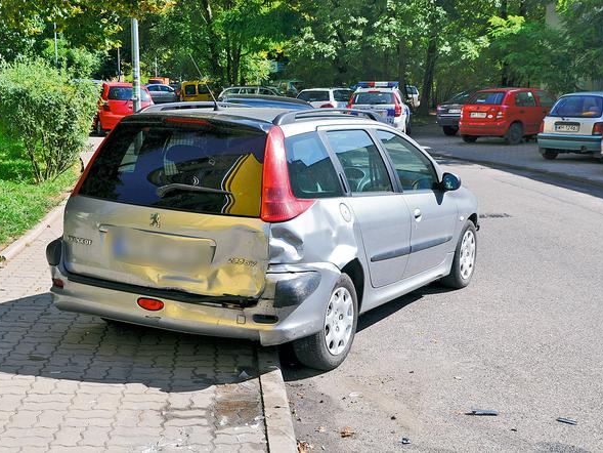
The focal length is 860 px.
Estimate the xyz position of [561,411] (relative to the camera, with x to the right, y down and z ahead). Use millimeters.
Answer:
(1512, 1074, 4990)

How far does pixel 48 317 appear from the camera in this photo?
648 cm

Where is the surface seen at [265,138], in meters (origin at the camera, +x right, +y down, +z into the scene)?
(-0.22, -0.54, 5.31)

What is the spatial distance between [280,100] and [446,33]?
28.3 meters

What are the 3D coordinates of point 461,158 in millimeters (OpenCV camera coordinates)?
(4328, -1845, 23288)

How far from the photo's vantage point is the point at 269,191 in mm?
5186

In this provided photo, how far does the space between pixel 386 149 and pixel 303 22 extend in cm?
3664

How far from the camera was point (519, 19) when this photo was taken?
3398 cm

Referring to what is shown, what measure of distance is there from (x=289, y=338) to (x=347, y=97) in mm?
27582

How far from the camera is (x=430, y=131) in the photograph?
36.4 metres

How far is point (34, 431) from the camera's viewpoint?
14.0ft

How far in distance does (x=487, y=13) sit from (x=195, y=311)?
119ft

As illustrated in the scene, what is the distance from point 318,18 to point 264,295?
36.4 m

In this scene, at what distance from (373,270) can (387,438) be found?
1.68 m

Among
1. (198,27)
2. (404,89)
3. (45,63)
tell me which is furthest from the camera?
(198,27)

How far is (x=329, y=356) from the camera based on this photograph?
18.4 feet

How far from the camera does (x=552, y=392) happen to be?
5.32 meters

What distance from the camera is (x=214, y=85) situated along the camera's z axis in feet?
164

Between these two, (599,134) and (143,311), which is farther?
(599,134)

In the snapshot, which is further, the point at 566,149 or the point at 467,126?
the point at 467,126

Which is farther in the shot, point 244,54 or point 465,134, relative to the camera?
point 244,54

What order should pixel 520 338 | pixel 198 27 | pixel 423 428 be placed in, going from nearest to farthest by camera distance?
pixel 423 428, pixel 520 338, pixel 198 27

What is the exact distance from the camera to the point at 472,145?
28.2 metres
